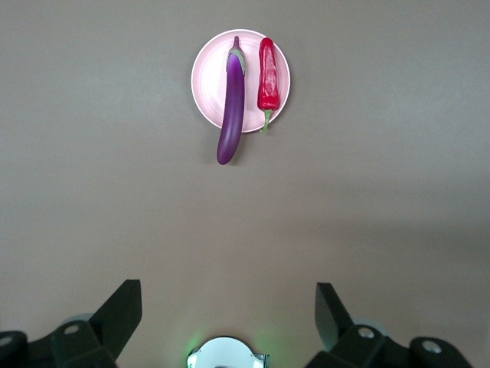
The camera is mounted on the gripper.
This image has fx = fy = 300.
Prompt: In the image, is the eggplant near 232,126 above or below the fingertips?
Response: above

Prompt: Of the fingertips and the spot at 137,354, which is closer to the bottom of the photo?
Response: the spot at 137,354

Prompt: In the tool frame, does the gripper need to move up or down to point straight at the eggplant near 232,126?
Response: up

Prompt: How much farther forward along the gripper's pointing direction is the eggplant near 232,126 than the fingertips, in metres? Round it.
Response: 0.41 metres

